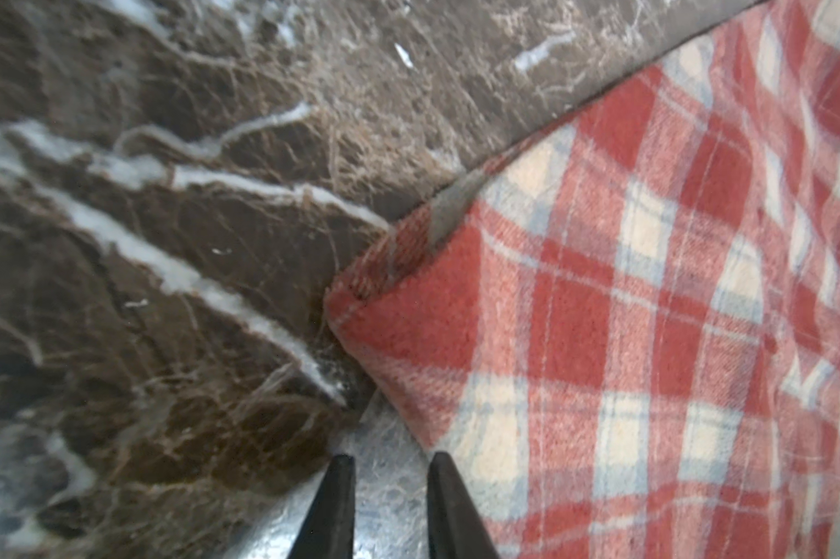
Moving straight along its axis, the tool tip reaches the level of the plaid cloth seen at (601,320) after 6.6 cm.
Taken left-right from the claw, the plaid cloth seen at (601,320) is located 8.9 cm to the right.
